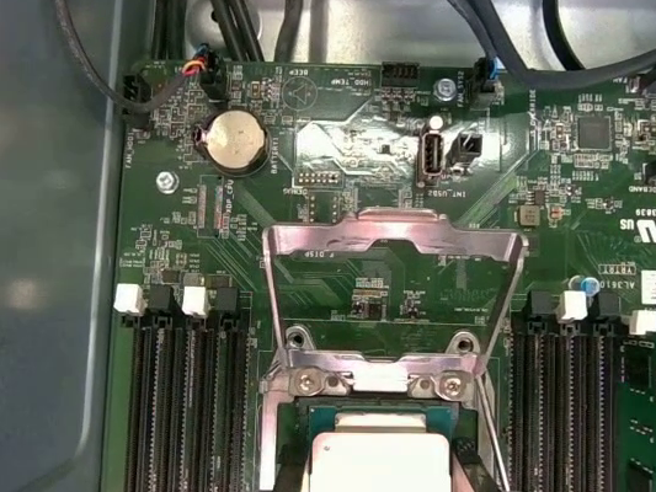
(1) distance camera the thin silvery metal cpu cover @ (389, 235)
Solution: Approx. 16.0 cm.
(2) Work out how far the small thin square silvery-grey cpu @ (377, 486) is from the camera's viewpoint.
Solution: Approx. 14.4 cm.
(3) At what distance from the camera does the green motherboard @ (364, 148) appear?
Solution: Approx. 16.9 cm.
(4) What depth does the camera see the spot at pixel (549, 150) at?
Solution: Approx. 16.6 cm.
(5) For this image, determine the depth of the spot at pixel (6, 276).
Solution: Approx. 12.2 cm.
